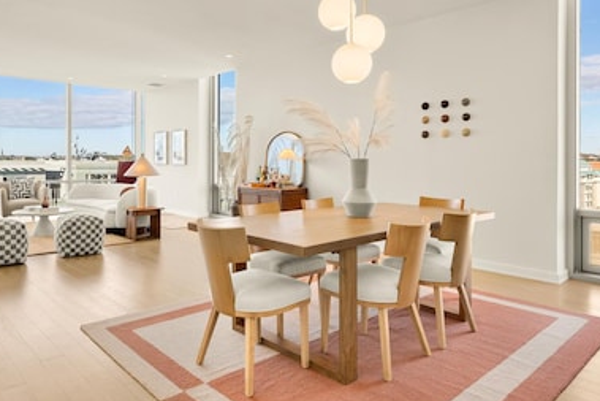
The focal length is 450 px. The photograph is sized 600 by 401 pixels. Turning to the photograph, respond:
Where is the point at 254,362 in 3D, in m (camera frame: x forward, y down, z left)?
(2.46, 0.84, 0.25)

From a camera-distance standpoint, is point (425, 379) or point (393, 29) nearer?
point (425, 379)

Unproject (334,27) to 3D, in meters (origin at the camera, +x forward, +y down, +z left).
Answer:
(2.97, -1.16, -0.22)

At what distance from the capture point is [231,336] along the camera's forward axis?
3040 millimetres

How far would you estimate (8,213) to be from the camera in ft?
22.7

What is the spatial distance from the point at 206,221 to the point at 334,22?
1523 mm

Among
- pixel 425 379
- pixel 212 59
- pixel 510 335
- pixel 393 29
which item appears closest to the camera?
pixel 425 379

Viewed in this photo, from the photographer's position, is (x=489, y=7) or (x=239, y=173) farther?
(x=239, y=173)

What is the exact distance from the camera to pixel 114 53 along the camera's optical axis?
6441mm

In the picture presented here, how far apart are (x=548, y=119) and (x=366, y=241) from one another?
118 inches

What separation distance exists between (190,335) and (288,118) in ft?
14.2

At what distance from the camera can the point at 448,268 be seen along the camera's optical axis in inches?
120

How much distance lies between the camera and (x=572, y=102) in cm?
458

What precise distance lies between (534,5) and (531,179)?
1.67 metres

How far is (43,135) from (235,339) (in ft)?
27.7

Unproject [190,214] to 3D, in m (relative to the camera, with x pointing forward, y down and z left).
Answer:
(9.18, 0.28, 2.28)

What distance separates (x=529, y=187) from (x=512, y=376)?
98.1 inches

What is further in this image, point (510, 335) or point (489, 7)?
point (489, 7)

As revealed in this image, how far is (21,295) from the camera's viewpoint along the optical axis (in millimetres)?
3715

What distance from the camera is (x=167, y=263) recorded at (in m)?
4.99

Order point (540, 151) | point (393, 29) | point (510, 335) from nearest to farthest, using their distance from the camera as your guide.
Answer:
point (510, 335), point (540, 151), point (393, 29)

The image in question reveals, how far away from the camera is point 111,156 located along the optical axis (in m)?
10.3

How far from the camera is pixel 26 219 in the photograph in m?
7.95
